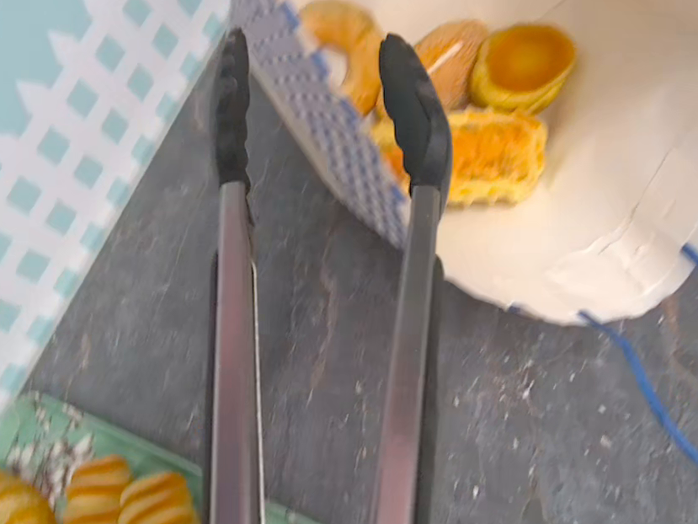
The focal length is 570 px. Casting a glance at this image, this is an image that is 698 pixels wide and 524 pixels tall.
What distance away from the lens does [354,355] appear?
0.467m

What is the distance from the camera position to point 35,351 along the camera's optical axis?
2.148 ft

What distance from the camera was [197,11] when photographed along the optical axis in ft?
2.331

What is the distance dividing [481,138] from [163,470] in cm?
37.1

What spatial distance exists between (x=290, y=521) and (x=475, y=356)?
18.3cm

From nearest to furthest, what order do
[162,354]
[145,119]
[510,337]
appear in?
[510,337] < [162,354] < [145,119]

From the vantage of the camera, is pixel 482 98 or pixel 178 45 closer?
pixel 482 98

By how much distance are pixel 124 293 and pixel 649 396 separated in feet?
1.624

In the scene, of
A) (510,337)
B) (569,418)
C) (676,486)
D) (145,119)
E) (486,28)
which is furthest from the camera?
(145,119)

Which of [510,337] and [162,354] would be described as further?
[162,354]

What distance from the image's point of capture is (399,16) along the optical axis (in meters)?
0.477

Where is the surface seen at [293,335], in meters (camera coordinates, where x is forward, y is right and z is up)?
(0.497, -0.051, -0.060)

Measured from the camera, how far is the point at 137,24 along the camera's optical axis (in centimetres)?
65.0

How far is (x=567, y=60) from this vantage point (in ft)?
1.438

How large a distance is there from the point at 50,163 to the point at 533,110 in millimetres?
504

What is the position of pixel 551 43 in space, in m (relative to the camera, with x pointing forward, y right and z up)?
(0.447, 0.154, 0.158)

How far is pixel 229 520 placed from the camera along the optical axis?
0.085 metres

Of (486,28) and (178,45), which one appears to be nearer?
(486,28)

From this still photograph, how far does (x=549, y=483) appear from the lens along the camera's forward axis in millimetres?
379

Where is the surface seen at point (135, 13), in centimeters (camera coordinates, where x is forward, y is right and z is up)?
(64.3, -25.1, 27.3)

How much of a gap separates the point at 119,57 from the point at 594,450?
23.82 inches

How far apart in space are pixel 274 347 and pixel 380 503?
421 millimetres

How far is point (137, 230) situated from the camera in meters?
0.630
